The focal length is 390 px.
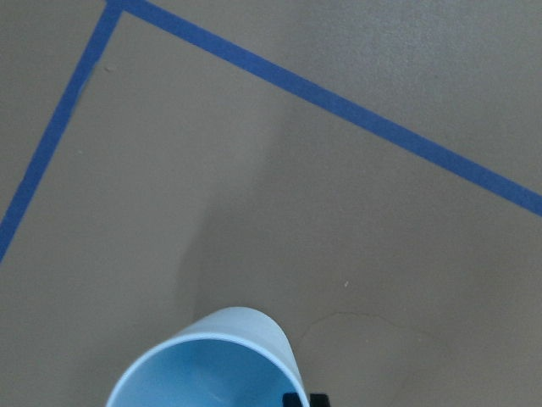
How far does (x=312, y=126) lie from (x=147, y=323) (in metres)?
0.14

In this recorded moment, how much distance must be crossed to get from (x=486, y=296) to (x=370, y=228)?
7.3cm

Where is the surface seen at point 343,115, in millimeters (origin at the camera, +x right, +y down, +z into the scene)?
(39, -47, 214)

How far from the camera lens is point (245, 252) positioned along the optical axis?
21.6cm

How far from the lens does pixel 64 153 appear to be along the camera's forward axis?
21.9 cm

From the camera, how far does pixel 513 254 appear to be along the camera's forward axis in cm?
21.2

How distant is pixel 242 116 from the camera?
21.5cm

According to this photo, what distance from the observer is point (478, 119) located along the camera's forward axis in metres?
0.21

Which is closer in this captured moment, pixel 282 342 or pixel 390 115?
pixel 282 342

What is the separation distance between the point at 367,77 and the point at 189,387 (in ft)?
0.62

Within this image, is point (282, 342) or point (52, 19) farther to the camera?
point (52, 19)

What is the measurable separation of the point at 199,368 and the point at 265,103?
5.87 inches

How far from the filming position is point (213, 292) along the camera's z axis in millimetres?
217

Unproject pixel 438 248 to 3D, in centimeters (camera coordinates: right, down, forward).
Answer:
(9.1, 2.5, 21.3)

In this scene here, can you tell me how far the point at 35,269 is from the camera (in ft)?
0.72

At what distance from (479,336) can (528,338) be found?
1.03 inches

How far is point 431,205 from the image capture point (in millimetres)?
213

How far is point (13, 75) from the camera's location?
21.9 centimetres

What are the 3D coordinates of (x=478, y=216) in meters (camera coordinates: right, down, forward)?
(0.113, 0.008, 0.212)

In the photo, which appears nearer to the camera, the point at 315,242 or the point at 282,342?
the point at 282,342

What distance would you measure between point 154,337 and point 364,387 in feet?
0.39
